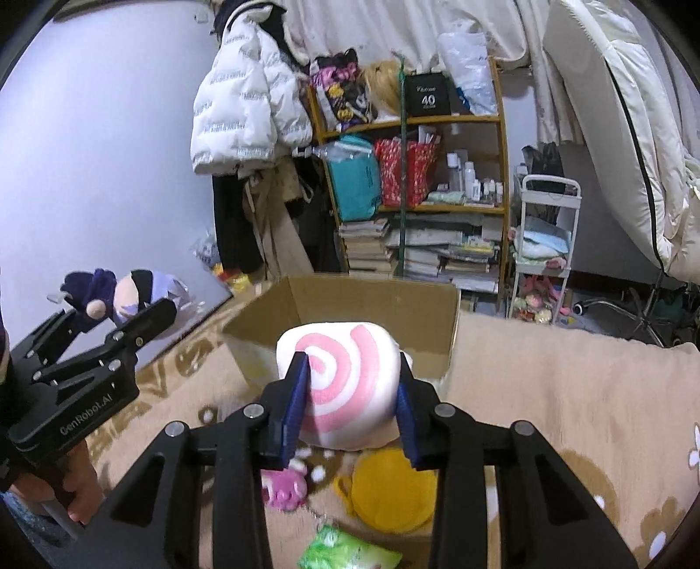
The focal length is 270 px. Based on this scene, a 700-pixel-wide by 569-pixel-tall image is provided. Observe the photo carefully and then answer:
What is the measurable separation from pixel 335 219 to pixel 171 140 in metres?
0.89

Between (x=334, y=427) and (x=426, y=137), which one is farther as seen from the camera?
(x=426, y=137)

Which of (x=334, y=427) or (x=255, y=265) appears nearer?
(x=334, y=427)

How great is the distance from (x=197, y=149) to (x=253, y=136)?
183mm

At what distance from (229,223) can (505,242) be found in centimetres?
107.6

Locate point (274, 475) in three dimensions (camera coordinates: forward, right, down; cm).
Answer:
(20.4, -7.0, 17.4)

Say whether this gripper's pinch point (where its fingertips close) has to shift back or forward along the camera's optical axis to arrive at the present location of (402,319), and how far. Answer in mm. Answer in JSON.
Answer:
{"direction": "forward", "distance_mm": 217}

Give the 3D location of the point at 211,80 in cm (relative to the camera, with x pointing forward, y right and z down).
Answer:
(63.1, -47.8, -72.7)

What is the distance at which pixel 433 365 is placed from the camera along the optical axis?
0.33 m

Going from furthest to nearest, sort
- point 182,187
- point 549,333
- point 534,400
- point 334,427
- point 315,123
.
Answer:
point 182,187 > point 315,123 > point 549,333 > point 534,400 > point 334,427

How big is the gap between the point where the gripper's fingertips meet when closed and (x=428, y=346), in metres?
0.25

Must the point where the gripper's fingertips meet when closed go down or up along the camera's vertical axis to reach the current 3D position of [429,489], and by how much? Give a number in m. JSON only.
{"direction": "down", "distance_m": 0.125}

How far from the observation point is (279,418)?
7.3cm

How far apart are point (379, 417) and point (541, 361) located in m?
0.33

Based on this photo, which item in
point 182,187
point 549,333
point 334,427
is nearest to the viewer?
point 334,427

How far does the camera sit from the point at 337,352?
10.4cm

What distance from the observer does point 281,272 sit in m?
1.25

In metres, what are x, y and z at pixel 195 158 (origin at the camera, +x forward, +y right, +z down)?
(0.678, -0.486, -0.415)

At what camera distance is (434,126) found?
2.778ft

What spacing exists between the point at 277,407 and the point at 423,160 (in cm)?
95.9

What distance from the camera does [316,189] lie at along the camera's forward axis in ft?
3.86

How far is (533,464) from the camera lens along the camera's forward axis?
1.80 inches

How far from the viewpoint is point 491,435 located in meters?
0.06

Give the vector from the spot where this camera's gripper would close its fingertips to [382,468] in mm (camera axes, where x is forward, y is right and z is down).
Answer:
(72, 28, 122)

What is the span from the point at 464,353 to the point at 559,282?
1.00m

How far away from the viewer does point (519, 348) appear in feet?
1.08

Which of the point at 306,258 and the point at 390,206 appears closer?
the point at 390,206
